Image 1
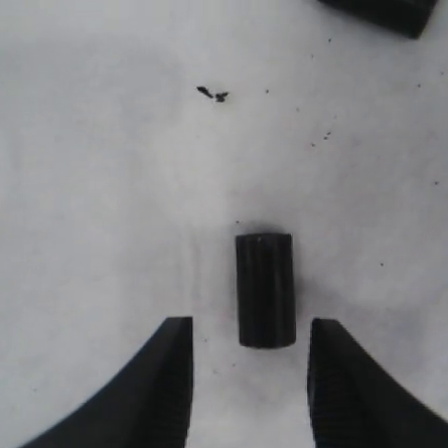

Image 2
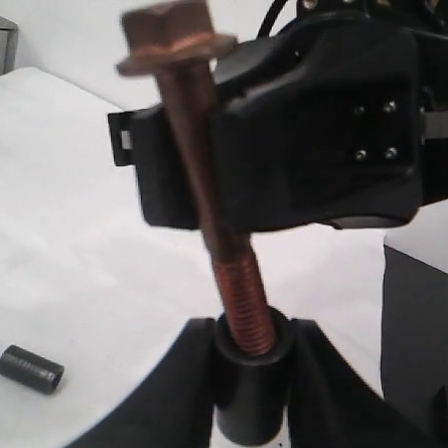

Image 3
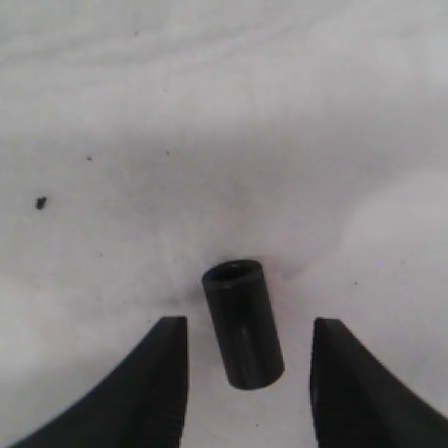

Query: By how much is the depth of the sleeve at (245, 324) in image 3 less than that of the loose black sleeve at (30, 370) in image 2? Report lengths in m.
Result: 0.144
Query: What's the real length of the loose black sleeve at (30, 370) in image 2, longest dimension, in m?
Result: 0.036
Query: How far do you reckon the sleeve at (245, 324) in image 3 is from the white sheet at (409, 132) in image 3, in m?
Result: 0.080
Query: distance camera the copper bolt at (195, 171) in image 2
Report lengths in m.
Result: 0.089
